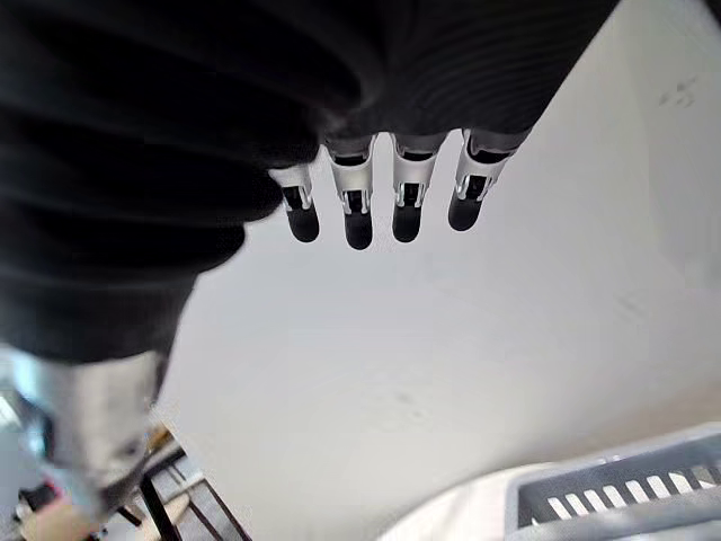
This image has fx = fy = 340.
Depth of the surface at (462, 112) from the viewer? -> The depth is 71 millimeters.
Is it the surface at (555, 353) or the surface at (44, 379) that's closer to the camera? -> The surface at (44, 379) sits closer.
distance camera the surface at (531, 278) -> Around 460 millimeters.
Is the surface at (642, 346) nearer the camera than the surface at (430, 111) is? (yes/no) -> no
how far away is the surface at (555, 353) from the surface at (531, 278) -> ~112 millimeters
